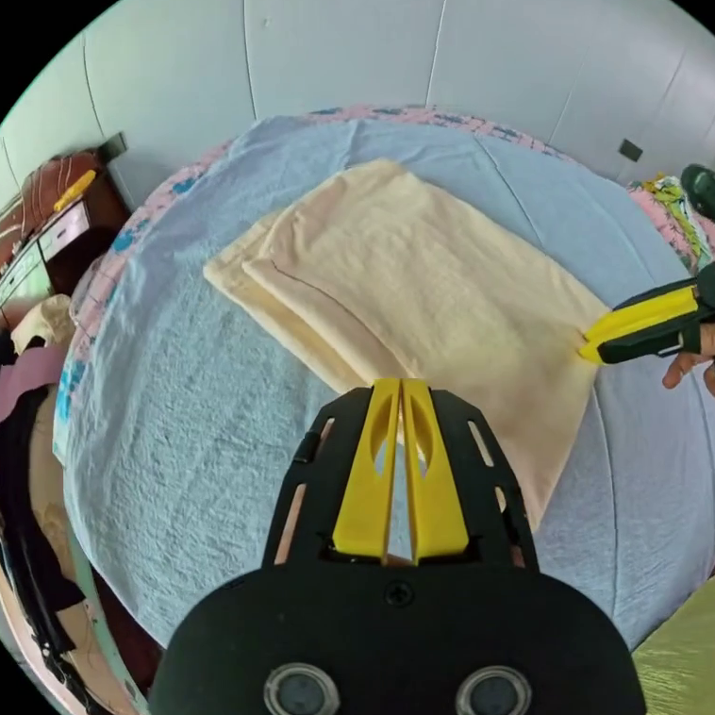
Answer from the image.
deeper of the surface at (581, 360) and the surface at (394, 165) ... the surface at (394, 165)
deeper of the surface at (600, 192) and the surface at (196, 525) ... the surface at (600, 192)
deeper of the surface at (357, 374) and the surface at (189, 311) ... the surface at (189, 311)
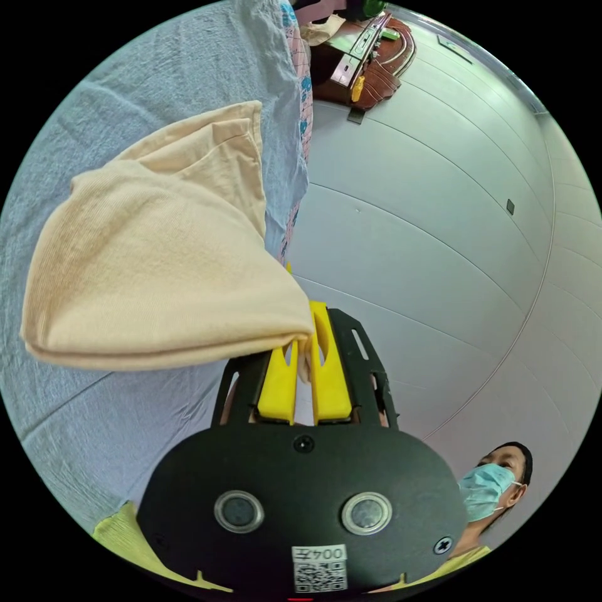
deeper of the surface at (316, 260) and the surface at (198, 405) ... the surface at (316, 260)
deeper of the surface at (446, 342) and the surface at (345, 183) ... the surface at (446, 342)
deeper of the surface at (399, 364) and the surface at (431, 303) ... the surface at (399, 364)
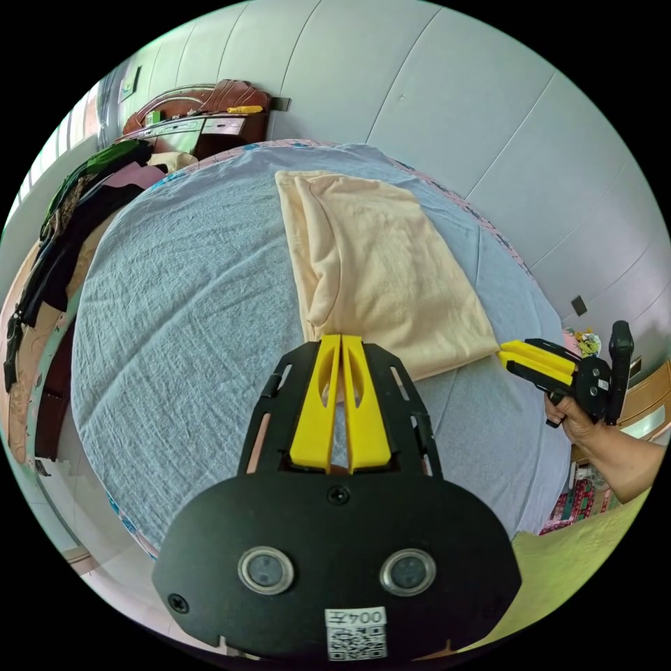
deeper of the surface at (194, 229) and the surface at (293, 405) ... the surface at (194, 229)
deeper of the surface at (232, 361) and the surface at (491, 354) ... the surface at (491, 354)
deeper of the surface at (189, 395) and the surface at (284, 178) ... the surface at (284, 178)
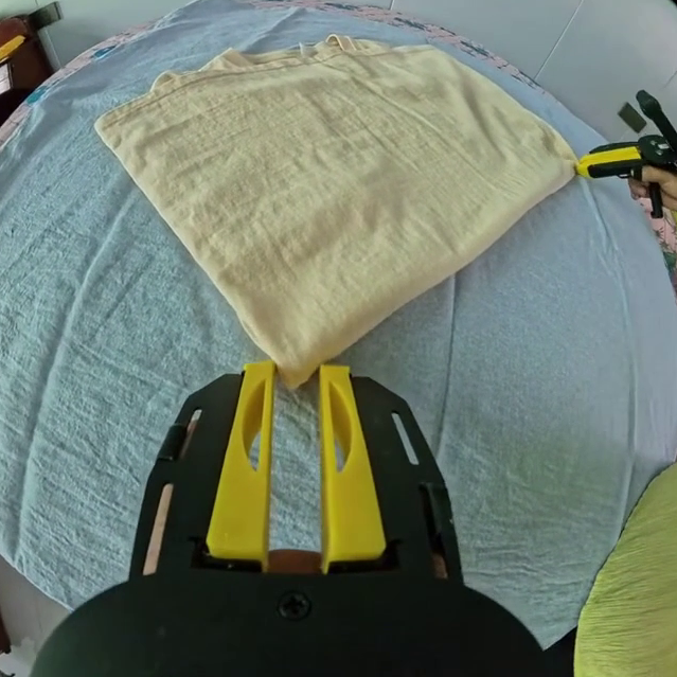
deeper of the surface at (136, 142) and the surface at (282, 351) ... the surface at (136, 142)
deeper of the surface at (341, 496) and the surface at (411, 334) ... the surface at (411, 334)
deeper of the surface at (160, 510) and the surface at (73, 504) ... the surface at (73, 504)
